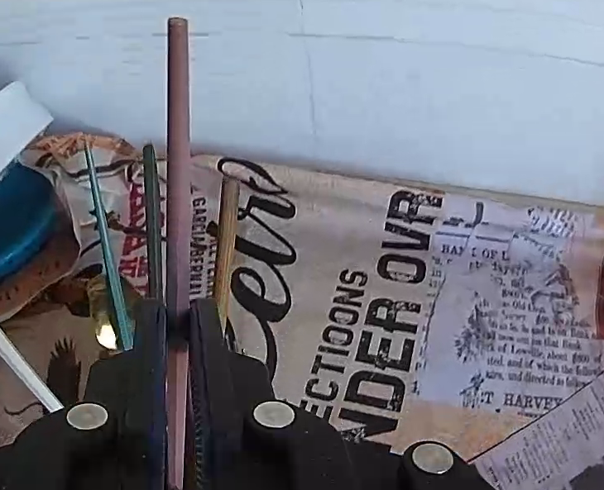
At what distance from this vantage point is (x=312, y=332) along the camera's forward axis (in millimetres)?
389

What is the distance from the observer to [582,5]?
28.1cm

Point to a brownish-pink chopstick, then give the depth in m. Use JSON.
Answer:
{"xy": [179, 183], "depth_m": 0.119}

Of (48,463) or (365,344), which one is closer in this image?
(48,463)

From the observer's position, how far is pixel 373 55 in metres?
0.351

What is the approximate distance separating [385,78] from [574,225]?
195 millimetres

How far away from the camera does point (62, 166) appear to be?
40.5cm

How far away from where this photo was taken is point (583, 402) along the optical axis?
330mm

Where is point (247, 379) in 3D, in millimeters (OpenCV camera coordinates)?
(-10, 26, 96)

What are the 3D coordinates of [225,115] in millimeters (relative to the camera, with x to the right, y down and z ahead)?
(-63, -110, 420)

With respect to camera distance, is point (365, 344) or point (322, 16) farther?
point (365, 344)

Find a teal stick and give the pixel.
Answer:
[105, 247]

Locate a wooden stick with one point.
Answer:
[227, 247]

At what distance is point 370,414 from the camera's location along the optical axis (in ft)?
1.124

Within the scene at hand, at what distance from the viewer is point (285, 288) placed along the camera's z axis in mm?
416

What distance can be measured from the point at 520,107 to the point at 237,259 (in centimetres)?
26.5

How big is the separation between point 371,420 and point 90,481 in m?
0.296

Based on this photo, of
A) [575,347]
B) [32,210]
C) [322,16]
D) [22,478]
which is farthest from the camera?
[32,210]

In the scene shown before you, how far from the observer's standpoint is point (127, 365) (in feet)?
0.306

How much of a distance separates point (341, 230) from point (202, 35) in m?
0.202
